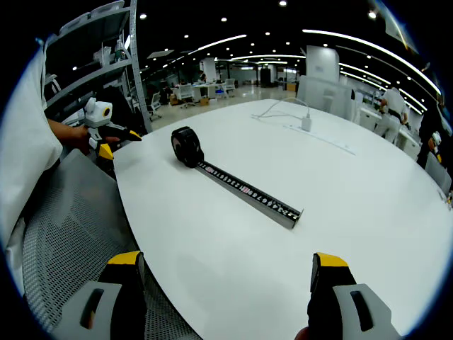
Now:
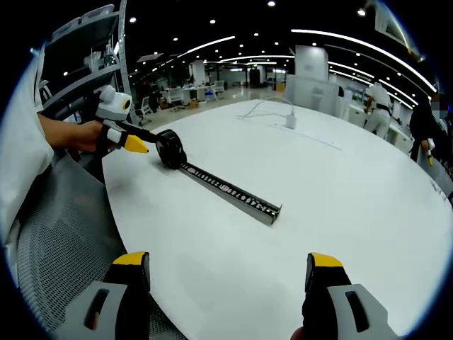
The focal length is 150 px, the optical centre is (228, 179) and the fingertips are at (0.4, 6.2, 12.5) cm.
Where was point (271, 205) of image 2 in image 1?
[292, 209]
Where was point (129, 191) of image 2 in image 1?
[143, 188]
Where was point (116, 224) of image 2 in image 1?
[128, 220]
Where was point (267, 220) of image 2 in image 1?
[289, 224]
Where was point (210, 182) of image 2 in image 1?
[230, 183]
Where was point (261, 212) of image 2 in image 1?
[283, 215]
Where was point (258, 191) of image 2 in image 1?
[279, 194]
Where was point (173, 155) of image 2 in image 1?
[189, 153]
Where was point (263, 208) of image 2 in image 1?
[285, 212]
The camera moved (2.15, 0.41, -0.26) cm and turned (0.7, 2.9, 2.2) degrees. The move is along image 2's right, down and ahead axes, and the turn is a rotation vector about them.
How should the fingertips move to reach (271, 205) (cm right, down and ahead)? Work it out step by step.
Match in image 1: (292, 209)
Lens distortion: too large to triangulate
Depth by eye ≈ 21.4 cm
Right of the camera ≈ 6.3 cm
Down from the camera ≈ 3.9 cm
From the fingertips = (right, down, depth) - fingertips = (6.3, 3.9, 21.4) - (0.4, 6.2, 12.5) = (5.9, -2.3, 8.9) cm
Would closing now pinch that exact spot? no
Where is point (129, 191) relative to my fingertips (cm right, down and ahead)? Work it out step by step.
Match in image 1: (143, 188)
Lens distortion: too large to triangulate
Depth by eye ≈ 27.2 cm
Right of the camera ≈ -21.2 cm
Down from the camera ≈ 2.6 cm
From the fingertips = (right, down, depth) - fingertips = (-21.2, 2.6, 27.2) - (0.4, 6.2, 12.5) = (-21.6, -3.6, 14.7) cm
Would closing now pinch that exact spot? no
